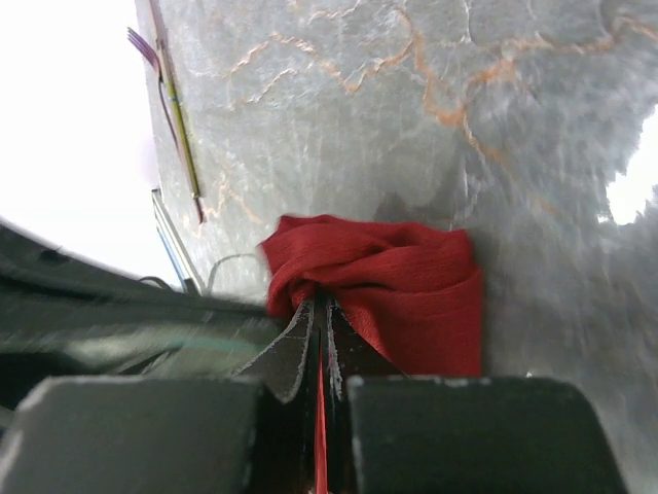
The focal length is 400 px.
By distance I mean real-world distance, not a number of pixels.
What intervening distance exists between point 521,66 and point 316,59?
9.3 centimetres

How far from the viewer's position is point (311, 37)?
0.16 metres

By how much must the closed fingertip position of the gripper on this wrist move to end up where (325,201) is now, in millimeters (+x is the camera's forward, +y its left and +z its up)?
(34, -1, 42)

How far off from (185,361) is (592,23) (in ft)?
0.47

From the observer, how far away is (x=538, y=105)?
91 mm

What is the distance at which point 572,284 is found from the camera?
9.3 centimetres

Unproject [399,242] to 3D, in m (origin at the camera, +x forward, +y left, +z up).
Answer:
(0.127, -0.023, 0.002)

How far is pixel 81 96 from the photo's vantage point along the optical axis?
0.54 m

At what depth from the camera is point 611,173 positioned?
8.1cm

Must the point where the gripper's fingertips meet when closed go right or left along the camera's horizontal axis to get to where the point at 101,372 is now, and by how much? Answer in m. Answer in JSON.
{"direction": "left", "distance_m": 0.076}

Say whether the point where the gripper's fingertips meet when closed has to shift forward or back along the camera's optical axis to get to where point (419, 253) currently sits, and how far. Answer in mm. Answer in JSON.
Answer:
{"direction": "back", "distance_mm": 34}

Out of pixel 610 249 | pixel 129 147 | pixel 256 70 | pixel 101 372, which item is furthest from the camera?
pixel 129 147

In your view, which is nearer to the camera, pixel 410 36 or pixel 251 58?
pixel 410 36

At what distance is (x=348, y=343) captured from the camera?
9.7cm

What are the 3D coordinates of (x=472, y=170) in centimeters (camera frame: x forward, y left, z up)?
(11.0, -4.0, 2.1)

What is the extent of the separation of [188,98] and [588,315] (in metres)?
0.34

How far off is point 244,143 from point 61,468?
0.788 feet

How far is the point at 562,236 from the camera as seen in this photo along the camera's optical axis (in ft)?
0.30

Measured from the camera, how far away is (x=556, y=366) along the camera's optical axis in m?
0.10

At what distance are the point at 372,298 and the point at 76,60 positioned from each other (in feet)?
1.88

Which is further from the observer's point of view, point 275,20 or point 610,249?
point 275,20

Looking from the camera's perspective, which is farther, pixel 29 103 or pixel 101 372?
pixel 29 103

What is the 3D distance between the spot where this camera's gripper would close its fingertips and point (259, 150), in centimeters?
12.1

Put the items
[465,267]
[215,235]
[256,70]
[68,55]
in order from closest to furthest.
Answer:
[465,267]
[256,70]
[215,235]
[68,55]

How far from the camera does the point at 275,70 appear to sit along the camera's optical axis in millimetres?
195

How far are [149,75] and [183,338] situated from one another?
0.44m

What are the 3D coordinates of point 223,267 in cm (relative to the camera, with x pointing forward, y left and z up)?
(36.8, 9.5, -1.7)
